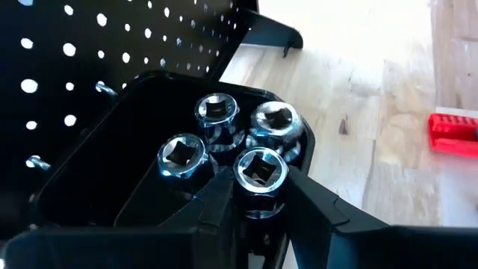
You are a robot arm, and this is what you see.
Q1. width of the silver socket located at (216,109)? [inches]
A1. 0.7

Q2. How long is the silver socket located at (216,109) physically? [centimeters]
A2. 3.1

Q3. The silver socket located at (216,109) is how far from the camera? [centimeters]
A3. 12.4

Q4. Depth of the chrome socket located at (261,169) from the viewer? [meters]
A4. 0.102

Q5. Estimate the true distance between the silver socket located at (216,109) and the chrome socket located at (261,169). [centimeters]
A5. 4.2

